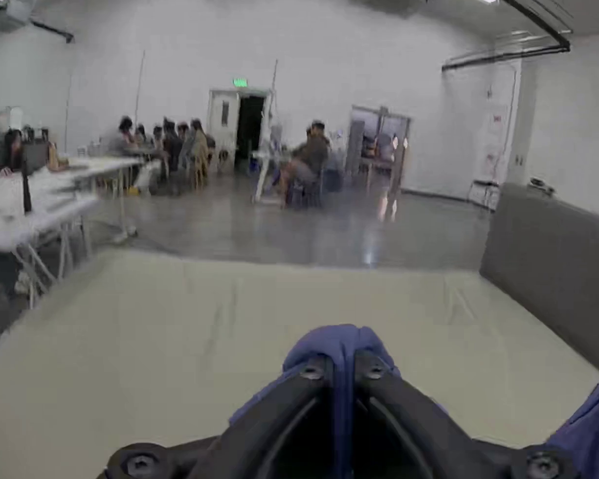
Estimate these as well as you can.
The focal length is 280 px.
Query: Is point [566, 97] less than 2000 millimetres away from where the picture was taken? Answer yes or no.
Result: No
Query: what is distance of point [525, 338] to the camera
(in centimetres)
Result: Roughly 75.6 centimetres
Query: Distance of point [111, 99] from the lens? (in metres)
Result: Roughly 5.591 metres
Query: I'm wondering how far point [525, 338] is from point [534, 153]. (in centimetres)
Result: Roughly 762.1 centimetres
